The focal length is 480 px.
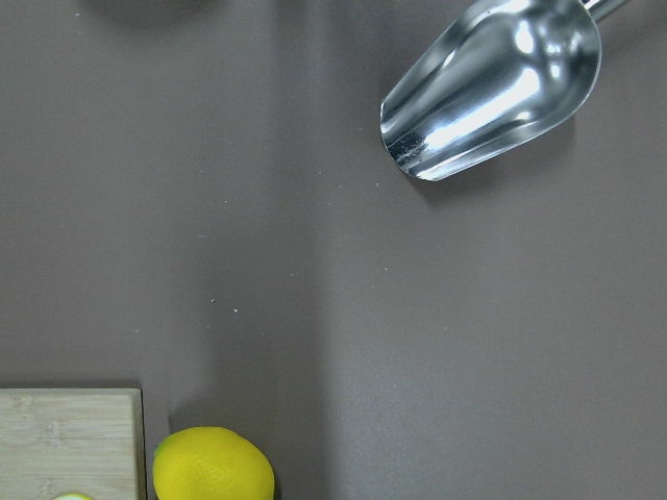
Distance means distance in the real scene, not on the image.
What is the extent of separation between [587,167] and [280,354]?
263mm

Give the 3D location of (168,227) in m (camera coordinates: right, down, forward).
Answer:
(-0.129, -0.016, 0.373)

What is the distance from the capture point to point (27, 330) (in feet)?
1.259

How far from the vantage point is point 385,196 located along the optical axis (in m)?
0.358

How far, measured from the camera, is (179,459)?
1.078 ft

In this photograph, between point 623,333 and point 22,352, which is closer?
point 623,333

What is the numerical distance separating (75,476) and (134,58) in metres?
0.324

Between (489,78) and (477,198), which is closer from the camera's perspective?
(489,78)

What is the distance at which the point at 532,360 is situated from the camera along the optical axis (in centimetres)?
35.1

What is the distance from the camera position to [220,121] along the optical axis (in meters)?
0.368

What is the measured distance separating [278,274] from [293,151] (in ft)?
0.307

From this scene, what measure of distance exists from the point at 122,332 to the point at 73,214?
0.332 feet

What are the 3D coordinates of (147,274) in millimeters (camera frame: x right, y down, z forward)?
(-146, 20, 375)

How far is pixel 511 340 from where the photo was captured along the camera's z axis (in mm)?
352

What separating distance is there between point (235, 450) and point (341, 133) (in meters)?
0.240

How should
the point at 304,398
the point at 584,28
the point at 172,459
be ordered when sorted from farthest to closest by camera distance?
the point at 304,398 > the point at 172,459 > the point at 584,28

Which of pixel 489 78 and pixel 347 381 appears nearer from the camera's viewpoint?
pixel 489 78

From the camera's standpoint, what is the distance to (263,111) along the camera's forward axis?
36.5 cm

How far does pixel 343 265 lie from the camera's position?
361mm

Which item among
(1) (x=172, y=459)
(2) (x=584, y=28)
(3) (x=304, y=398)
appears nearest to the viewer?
(2) (x=584, y=28)

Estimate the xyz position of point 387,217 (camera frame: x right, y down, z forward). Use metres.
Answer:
(0.039, -0.023, 0.358)

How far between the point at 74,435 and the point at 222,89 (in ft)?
0.943

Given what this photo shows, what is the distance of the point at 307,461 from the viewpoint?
365mm
